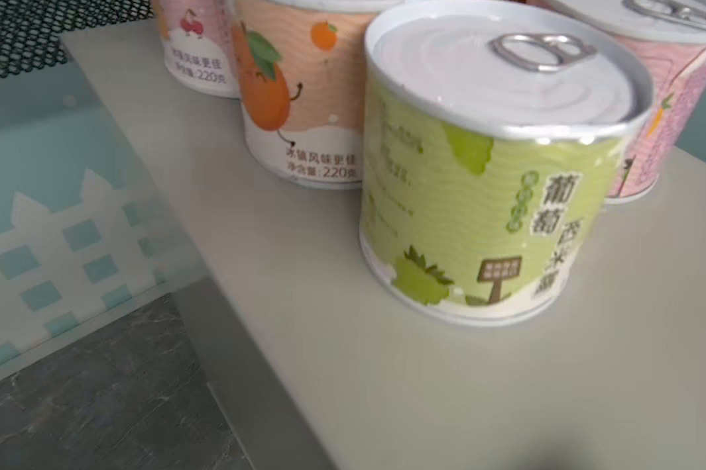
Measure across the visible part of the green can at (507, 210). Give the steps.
True size ≈ 9.3 cm
Edges: (505, 323), (511, 2)
Apparent size = √((511 − 505)² + (323 − 2)²) = 321 px
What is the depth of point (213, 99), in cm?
20.0
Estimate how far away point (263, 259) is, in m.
0.142
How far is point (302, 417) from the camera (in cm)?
11.2
